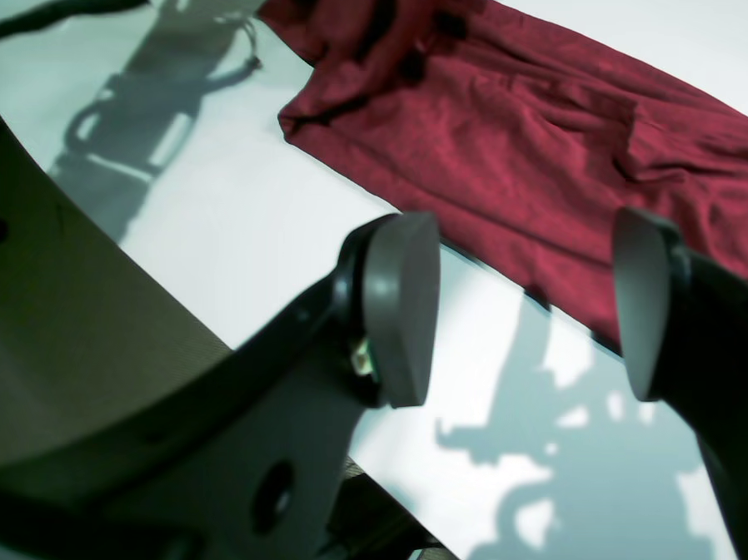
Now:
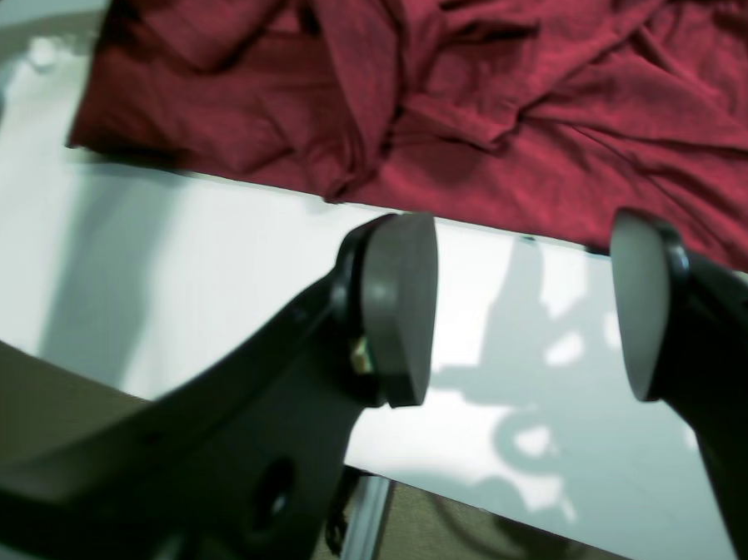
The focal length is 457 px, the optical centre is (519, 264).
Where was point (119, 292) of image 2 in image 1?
hidden
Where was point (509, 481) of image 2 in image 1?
out of view
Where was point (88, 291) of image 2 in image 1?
hidden
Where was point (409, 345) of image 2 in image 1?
on the gripper
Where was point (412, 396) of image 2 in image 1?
on the gripper
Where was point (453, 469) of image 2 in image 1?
out of view
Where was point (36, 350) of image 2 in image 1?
hidden
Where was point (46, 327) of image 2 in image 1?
hidden
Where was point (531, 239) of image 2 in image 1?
hidden
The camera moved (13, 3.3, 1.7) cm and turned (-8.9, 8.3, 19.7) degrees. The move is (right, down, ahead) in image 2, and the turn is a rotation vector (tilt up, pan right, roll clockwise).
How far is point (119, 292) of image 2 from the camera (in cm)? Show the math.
Match in image 1: hidden, so can't triangulate
Depth by eye ≈ 28.0 cm
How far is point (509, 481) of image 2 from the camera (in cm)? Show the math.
Match in image 1: out of view, so can't triangulate
Depth by eye ≈ 26.7 cm
